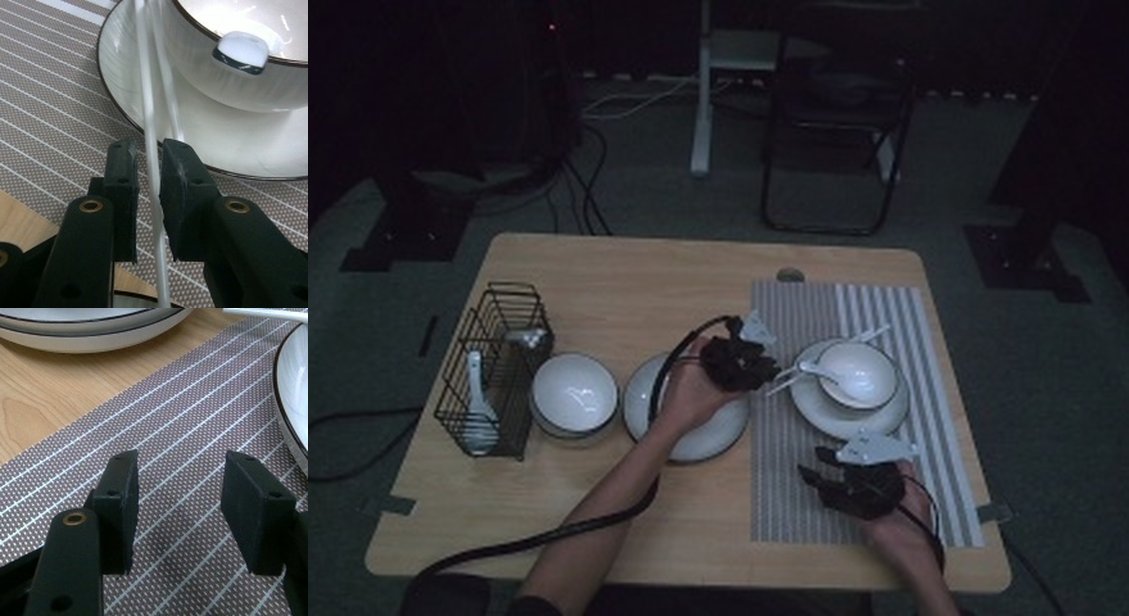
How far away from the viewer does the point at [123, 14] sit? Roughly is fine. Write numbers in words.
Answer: Eight inches.
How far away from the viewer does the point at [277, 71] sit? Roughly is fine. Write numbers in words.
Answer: Five inches.
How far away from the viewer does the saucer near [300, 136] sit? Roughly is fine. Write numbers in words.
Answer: Seven inches.
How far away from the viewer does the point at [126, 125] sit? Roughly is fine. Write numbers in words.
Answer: Seven inches.
